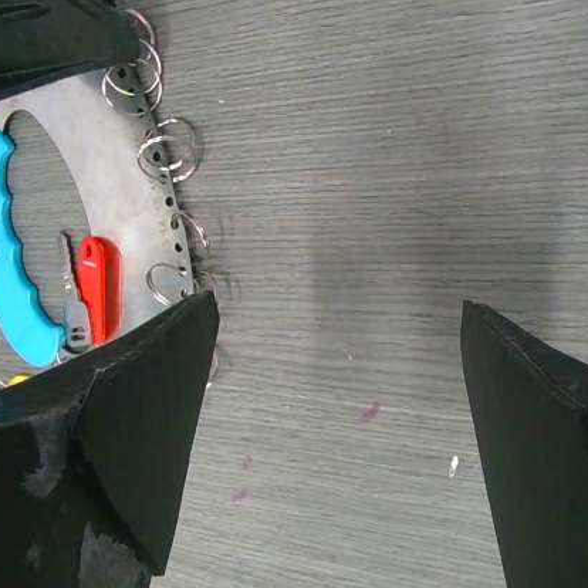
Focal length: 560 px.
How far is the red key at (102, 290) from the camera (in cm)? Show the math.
Actual size ≈ 1.9 cm
Opposite edges: (78, 290), (120, 290)
Size in the image = 120 − 78 = 42 px
Depth = focal length × actual size / size in the image = 560 × 1.9 / 42 = 25.3 cm
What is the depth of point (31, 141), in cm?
25.4
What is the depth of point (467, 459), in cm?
19.7
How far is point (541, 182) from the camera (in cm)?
18.0
